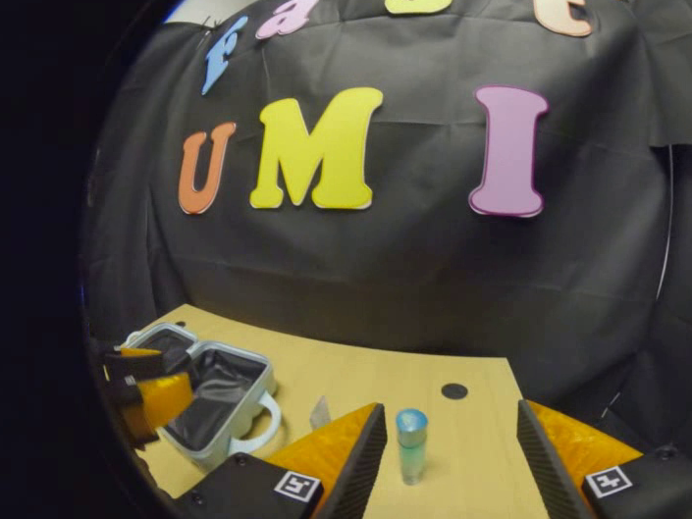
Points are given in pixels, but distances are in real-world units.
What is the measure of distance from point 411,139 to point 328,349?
0.629 meters

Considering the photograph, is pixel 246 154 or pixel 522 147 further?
pixel 246 154

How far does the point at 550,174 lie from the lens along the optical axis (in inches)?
24.21

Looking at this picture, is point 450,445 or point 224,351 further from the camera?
point 224,351

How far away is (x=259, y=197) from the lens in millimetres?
826

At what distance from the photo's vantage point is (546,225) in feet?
2.097

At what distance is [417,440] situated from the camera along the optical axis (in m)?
0.328

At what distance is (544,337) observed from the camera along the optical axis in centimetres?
68.9

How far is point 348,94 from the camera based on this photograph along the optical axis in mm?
726

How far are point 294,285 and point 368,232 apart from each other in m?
0.257

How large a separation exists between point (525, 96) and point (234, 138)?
78.5 centimetres

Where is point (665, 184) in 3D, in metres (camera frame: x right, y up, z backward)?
(0.827, 0.278, -0.533)

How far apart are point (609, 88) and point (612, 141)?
19.1cm

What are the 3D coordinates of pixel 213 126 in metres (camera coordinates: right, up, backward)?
(-0.452, 0.471, -0.876)

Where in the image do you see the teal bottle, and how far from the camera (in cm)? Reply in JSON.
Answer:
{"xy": [412, 446], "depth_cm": 33.3}

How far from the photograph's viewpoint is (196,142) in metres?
0.908

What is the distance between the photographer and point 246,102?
32.69 inches
